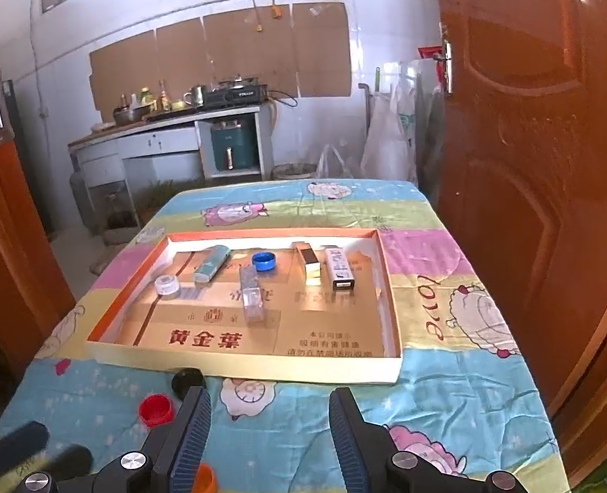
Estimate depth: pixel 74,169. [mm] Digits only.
2230
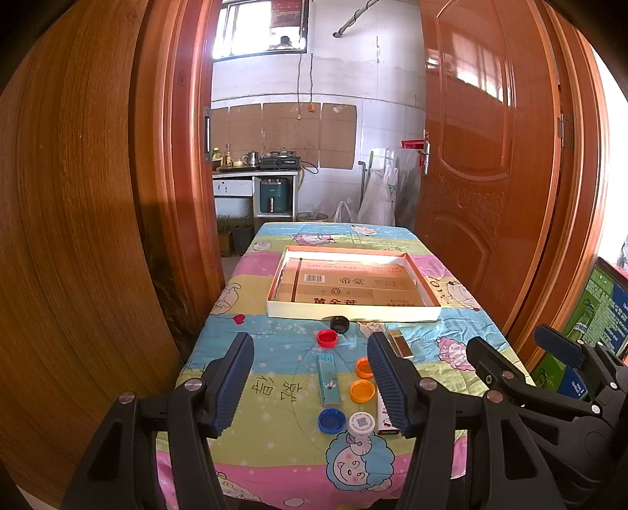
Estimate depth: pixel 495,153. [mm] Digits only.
555
